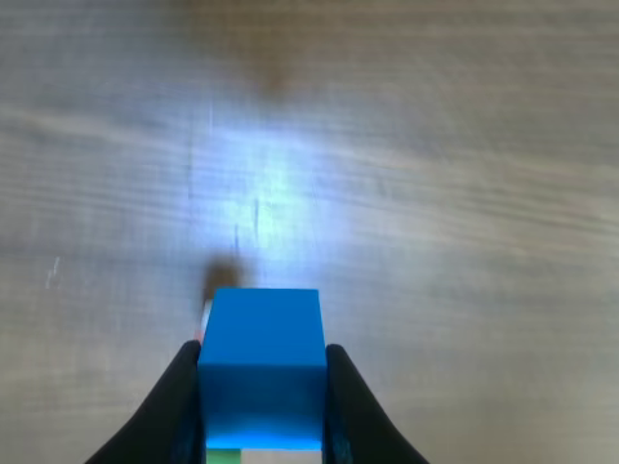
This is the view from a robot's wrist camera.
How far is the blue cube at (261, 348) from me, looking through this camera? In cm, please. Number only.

8.3

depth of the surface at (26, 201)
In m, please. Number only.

0.206

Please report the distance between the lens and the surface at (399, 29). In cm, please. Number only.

19.8

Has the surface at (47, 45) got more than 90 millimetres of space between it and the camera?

Yes

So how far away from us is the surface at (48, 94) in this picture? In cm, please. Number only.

19.0

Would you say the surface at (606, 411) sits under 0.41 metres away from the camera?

Yes

